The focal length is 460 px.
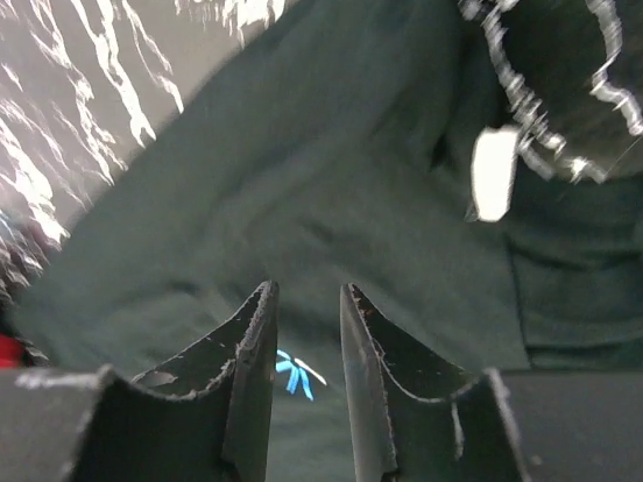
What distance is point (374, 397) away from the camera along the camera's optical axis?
0.239 ft

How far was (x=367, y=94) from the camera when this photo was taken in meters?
0.21

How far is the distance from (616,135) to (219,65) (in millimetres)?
199

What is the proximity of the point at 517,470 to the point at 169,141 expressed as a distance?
0.31 metres

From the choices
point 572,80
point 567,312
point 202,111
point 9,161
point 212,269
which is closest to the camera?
point 572,80

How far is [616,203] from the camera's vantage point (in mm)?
177

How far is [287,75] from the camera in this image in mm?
235

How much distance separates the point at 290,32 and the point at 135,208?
7.94 inches

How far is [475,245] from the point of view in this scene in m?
0.21

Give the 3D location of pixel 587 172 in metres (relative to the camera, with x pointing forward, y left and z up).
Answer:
(0.178, -0.104, 0.027)

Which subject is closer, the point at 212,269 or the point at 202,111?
the point at 202,111

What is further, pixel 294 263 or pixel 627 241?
pixel 294 263

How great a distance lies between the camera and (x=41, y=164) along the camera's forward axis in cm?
41.4

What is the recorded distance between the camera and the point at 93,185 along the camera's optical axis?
379mm

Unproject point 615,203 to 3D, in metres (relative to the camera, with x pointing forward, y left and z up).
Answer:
(0.177, -0.114, 0.015)

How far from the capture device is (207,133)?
0.924 ft

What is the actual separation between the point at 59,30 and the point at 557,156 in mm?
340

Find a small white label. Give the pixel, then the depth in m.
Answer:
(495, 172), 0.171 m
